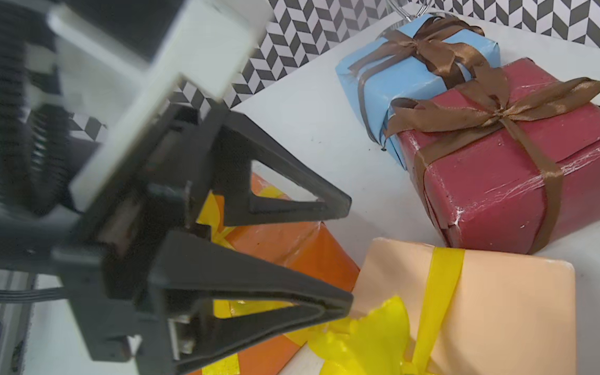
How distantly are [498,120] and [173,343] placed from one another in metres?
0.240

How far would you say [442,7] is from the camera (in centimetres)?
60.6

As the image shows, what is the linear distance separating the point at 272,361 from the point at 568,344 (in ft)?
0.636

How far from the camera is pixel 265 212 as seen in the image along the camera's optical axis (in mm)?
219

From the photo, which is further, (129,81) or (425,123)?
(425,123)

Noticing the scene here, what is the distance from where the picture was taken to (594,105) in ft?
0.726

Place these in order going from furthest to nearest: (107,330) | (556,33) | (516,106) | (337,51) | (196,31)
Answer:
(337,51) → (556,33) → (516,106) → (107,330) → (196,31)

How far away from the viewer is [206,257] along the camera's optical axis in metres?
0.141

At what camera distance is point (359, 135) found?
1.426 ft

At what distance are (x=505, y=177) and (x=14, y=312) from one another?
524mm

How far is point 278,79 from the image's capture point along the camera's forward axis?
69.2 centimetres

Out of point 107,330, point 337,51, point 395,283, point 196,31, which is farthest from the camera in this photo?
point 337,51

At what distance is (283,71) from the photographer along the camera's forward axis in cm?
68.9

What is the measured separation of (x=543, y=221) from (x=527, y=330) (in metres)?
0.102

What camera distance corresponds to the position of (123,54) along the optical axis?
11.0 centimetres

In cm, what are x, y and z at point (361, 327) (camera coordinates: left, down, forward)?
(-1.7, 3.5, 9.2)

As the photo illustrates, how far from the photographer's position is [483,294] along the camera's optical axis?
0.178 meters

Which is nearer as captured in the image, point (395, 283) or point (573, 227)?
point (395, 283)

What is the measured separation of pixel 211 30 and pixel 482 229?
0.198 metres

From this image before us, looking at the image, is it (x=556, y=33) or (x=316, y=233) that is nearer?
(x=316, y=233)

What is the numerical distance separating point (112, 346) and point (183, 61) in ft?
0.351

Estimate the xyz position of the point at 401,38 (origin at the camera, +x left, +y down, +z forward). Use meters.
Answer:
(-0.122, -0.163, 0.401)

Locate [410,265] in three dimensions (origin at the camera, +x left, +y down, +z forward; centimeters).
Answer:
(-6.9, 4.5, 20.9)
